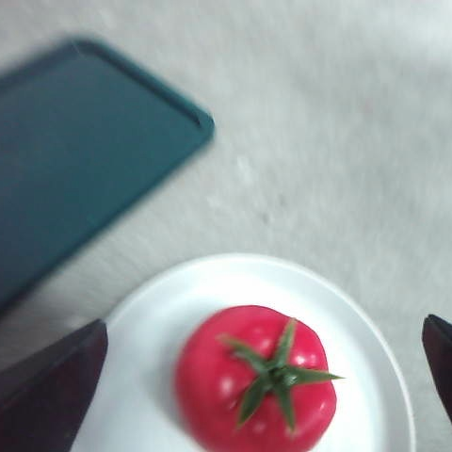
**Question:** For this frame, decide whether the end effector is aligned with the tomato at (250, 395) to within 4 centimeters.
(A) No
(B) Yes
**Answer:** (A) No

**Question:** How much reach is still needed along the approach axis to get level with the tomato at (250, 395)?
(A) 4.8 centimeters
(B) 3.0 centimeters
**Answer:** (A) 4.8 centimeters

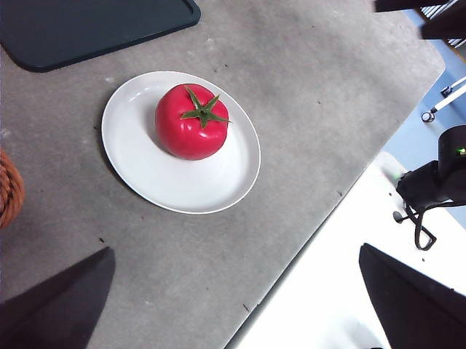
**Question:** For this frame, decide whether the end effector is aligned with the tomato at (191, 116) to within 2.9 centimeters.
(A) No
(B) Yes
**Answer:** (A) No

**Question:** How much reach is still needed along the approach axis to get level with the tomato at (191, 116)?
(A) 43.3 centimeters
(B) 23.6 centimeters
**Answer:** (B) 23.6 centimeters

